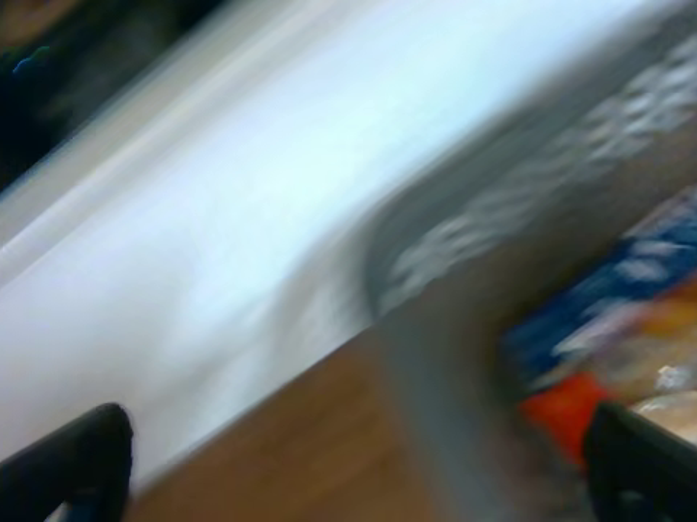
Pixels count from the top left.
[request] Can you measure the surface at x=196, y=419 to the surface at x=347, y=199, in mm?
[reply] 360
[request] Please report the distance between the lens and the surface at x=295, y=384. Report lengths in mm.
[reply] 637
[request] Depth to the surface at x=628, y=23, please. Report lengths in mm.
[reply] 303
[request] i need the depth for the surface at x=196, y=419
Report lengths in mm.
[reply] 608
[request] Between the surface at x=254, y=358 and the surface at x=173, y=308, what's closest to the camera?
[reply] surface at x=173, y=308
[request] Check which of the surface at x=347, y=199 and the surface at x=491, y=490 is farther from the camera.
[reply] surface at x=347, y=199
